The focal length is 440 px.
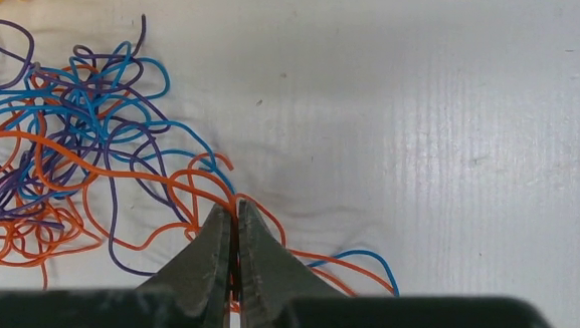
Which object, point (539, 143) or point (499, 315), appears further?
point (539, 143)

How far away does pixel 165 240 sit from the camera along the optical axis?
22.1 centimetres

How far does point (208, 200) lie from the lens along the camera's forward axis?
215 mm

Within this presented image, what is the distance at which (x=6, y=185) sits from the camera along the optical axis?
21.8 cm

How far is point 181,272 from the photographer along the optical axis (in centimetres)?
8.4

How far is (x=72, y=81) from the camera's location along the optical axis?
212 mm

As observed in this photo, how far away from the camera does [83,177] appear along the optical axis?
22.0 centimetres

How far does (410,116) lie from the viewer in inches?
7.83

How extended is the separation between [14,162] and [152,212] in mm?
86

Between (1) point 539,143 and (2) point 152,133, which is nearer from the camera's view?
(1) point 539,143

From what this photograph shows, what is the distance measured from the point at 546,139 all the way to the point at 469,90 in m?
0.037

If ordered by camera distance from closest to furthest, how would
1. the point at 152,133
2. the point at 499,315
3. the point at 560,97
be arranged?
1. the point at 499,315
2. the point at 560,97
3. the point at 152,133

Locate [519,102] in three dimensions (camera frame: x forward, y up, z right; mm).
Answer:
(193, 26, 95)

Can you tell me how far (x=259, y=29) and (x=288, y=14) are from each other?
0.050ft

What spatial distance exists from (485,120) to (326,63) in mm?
72

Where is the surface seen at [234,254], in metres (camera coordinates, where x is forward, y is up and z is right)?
(0.106, -0.022, -0.014)

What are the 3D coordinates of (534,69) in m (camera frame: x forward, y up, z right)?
(0.191, 0.039, 0.100)

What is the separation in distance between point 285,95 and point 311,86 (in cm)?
1.2

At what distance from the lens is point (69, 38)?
0.215 metres

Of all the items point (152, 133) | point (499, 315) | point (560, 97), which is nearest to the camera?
point (499, 315)

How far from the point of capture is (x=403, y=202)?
203 millimetres

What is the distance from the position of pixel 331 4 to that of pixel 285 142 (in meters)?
0.066
